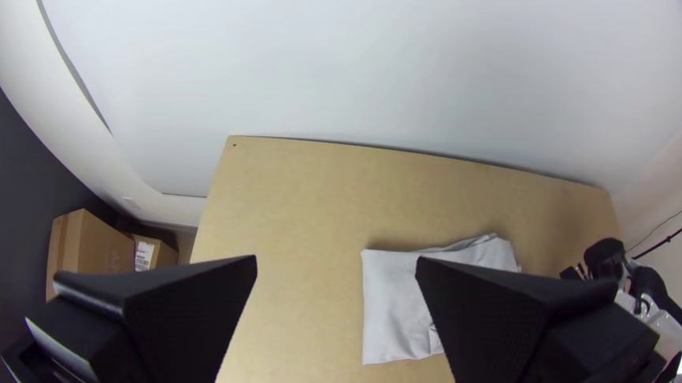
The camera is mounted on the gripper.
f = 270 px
In camera coordinates, the point at x=480, y=72 has a depth of 40.7 cm.
In camera coordinates, the point at x=140, y=211 has a depth of 110.2 cm.
As for the point at x=425, y=260 and the point at x=557, y=101, the farther away is the point at x=557, y=101.
Measured from the camera, the farther of the point at x=343, y=170 and the point at x=321, y=21 is the point at x=343, y=170.
The depth at the point at x=486, y=304 is 6.0 cm.
The actual distance between the point at x=140, y=211 and the point at x=557, y=101 is close to 165.1 cm.
The point at x=425, y=260 and the point at x=321, y=21 are 38.6 cm apart.
